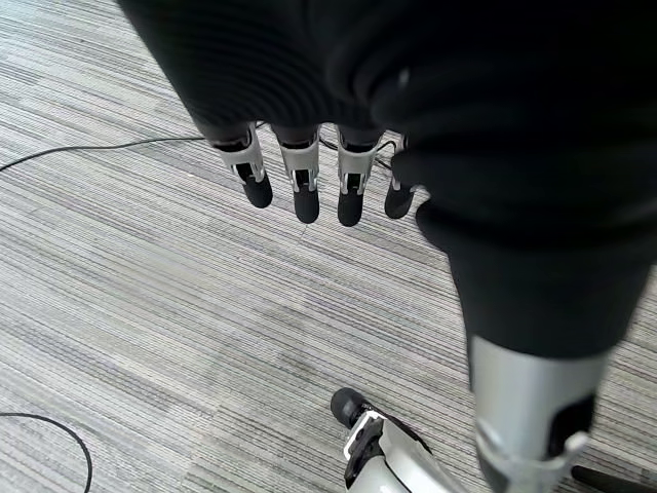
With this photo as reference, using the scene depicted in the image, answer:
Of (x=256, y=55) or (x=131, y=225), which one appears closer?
(x=256, y=55)

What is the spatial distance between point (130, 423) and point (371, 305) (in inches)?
17.79

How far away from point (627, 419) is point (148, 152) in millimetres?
1038

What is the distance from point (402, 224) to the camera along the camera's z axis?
0.643m

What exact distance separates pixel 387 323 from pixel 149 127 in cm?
65.6

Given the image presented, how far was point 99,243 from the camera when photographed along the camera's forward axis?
2.053 ft

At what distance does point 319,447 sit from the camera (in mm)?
530

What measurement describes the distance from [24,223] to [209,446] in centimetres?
57.2

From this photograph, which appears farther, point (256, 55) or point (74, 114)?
point (74, 114)

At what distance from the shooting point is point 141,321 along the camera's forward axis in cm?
58.3

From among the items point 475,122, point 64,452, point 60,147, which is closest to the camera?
point 475,122

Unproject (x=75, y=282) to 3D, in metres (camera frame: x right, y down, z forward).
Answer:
(-0.486, 0.032, 0.603)

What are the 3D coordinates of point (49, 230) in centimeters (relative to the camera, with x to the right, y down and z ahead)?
(-56.2, -7.0, 63.3)

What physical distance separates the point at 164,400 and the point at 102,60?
0.785 m

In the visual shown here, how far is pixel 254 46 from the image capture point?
0.192ft

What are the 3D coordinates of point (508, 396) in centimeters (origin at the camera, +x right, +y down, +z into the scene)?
(5.0, 3.8, 9.3)

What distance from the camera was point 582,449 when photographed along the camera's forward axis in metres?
0.531

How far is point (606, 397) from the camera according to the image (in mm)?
554

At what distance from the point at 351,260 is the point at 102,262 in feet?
1.559

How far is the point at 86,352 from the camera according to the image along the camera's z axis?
22.34 inches

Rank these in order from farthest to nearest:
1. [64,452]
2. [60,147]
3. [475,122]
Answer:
1. [60,147]
2. [64,452]
3. [475,122]

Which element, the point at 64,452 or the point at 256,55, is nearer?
the point at 256,55

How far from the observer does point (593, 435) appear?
1.757 ft
